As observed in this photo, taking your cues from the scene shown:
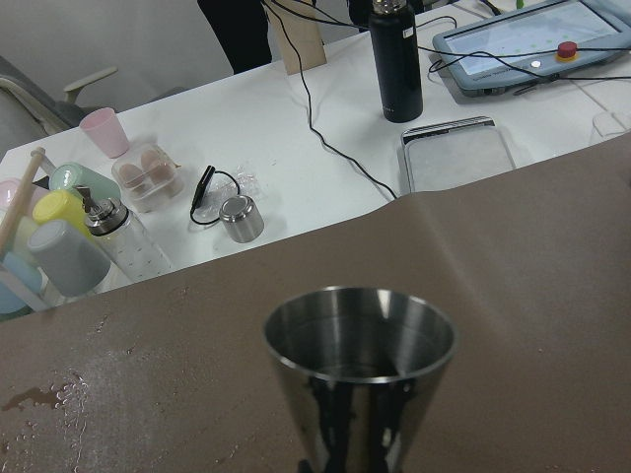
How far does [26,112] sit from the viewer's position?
126.5 centimetres

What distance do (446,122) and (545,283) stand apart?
0.433 m

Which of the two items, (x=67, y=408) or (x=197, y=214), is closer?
(x=67, y=408)

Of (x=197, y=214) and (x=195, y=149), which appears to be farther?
(x=195, y=149)

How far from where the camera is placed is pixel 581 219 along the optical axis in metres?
0.456

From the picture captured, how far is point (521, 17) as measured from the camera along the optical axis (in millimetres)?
886

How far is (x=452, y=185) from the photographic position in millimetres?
626

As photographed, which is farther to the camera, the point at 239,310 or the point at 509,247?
the point at 239,310

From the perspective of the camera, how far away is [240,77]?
108.7 cm

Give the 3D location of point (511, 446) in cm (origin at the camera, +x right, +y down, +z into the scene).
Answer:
(14.4, 15.4, 33.8)

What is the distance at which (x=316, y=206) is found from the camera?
0.722 meters

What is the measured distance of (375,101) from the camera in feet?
2.876

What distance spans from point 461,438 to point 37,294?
0.538m

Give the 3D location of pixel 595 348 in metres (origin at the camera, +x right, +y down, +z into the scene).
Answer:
(0.226, 0.089, 0.371)

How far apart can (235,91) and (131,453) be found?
2.712ft

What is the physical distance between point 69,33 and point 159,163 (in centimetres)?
169.8

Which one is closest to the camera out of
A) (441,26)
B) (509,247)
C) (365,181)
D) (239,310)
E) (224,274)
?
(509,247)

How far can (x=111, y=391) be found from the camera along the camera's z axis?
45.9cm

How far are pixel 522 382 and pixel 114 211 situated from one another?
1.567 feet

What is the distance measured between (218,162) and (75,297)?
1.232 feet

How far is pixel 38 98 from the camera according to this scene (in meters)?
1.193

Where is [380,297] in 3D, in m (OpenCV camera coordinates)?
(0.031, 0.028, 0.222)

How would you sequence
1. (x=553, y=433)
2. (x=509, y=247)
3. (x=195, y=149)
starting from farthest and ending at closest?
(x=195, y=149)
(x=509, y=247)
(x=553, y=433)
